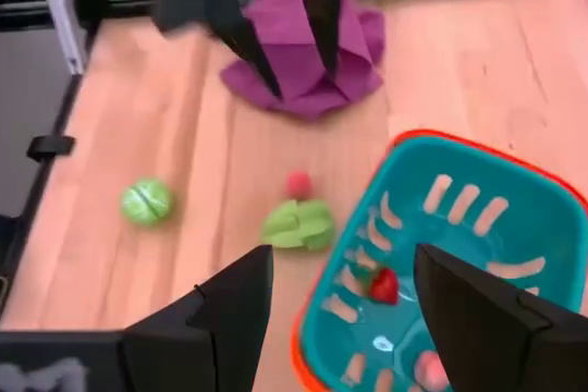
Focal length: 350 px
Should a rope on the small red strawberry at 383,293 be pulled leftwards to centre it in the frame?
yes
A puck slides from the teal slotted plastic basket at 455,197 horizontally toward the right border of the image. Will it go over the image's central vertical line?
no
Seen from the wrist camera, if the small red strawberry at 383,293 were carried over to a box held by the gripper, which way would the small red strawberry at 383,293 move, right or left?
left
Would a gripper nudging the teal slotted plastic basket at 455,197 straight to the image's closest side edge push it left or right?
right
